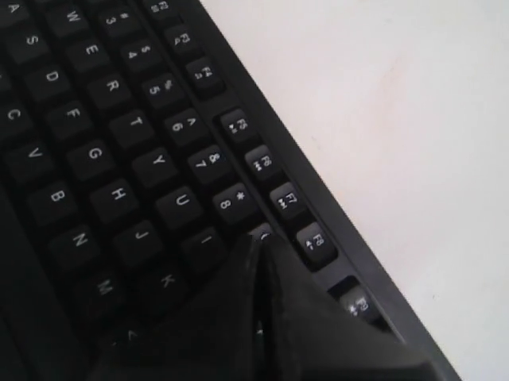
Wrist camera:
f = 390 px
Which side of the fingers is the keyboard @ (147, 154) on, and how far over?
Left by 1.7 inches.

Relative to the claw's center line in the wrist camera, how far up or down is the keyboard?
Up by 1.1 inches.

How far should I advance the hand so its fingertips are level with the keyboard?
1.9 inches.

